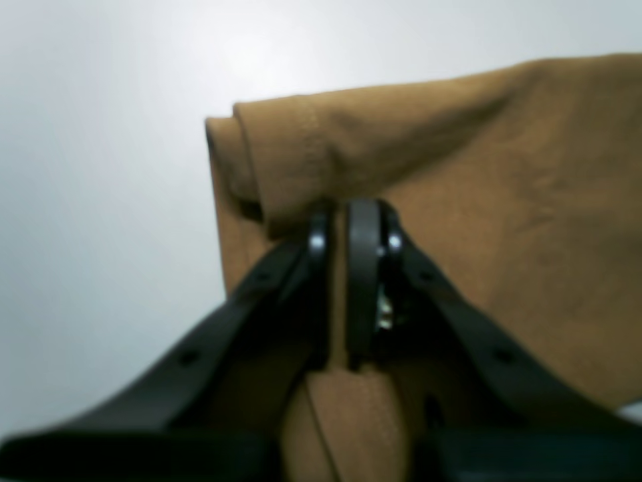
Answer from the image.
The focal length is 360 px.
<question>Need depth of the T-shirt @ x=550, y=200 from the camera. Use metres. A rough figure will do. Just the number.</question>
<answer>0.13</answer>
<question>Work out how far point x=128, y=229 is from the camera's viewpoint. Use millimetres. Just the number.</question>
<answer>144</answer>
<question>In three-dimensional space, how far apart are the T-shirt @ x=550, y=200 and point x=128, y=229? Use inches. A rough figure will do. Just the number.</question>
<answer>6</answer>
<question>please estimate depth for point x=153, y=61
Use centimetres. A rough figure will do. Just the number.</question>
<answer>15</answer>
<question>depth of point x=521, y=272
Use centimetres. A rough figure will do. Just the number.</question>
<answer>13</answer>
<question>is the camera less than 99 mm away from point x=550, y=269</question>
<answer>No.</answer>
